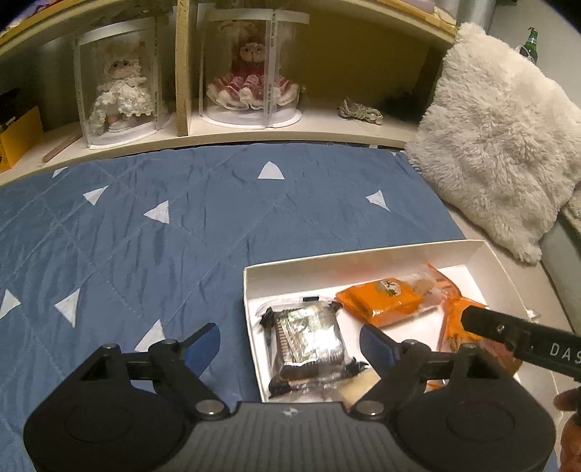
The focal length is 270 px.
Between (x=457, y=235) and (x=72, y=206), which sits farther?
(x=457, y=235)

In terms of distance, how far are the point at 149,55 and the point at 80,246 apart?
1.069 ft

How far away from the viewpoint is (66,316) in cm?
19.9

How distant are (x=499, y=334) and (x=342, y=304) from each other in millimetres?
150

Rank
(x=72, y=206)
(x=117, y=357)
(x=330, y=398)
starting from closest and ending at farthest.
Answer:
(x=117, y=357)
(x=330, y=398)
(x=72, y=206)

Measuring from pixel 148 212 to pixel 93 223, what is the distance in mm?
75

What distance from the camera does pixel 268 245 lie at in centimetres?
29.6

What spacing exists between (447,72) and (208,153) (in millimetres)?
451

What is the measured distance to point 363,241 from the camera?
318mm

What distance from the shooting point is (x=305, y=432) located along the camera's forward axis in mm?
52

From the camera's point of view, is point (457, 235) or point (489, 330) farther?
point (457, 235)

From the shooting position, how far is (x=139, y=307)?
0.227 meters

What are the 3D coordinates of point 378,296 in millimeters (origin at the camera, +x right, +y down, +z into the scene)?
(84, 30, 247)

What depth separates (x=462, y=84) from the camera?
316 mm

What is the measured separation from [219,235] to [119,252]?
0.115m

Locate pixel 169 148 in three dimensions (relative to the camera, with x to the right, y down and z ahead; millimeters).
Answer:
(-195, -190, 382)

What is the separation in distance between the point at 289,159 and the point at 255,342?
0.278 m

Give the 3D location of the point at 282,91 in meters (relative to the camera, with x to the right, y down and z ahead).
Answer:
(-0.012, -0.308, 0.409)

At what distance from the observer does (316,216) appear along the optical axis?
331 millimetres

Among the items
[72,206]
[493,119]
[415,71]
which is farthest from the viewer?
[415,71]

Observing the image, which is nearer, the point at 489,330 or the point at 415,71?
the point at 489,330

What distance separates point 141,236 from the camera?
27.0cm

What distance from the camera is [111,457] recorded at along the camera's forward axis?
0.036 m
